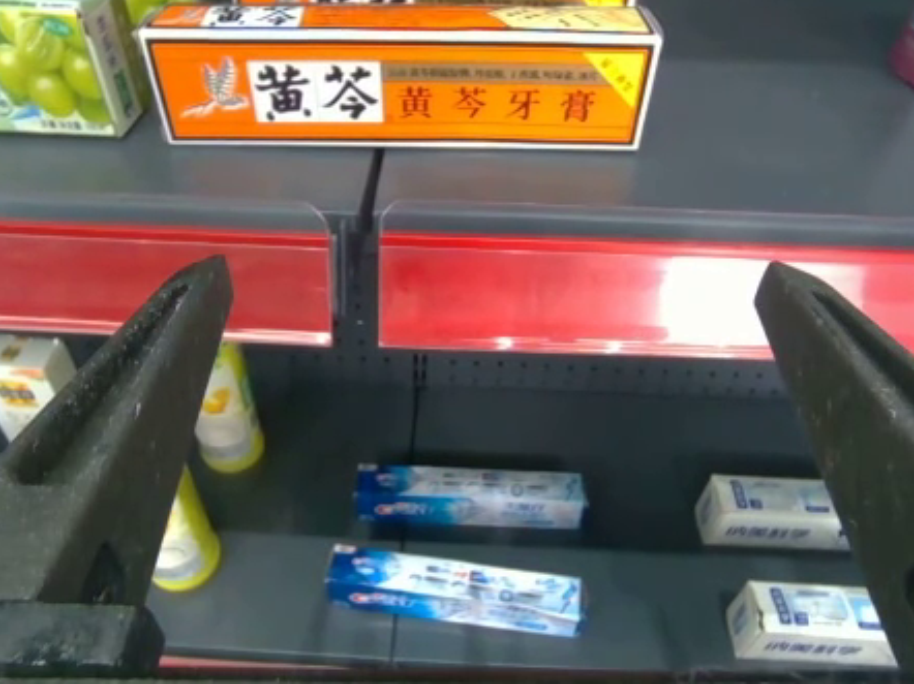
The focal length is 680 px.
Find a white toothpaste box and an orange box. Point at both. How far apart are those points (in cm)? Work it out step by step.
White toothpaste box: at (759, 511), depth ≈ 57.9 cm
Orange box: at (520, 77), depth ≈ 25.3 cm
Gap across the image ≈ 35.5 cm
Depth gap = 57.9 - 25.3 = 32.6 cm
Distance = √(gap across the image² + depth gap²) = √(35.5² + 32.6²) = 48.2 cm
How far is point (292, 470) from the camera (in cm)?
66.1
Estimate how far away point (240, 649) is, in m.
0.536
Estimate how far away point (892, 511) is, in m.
0.088
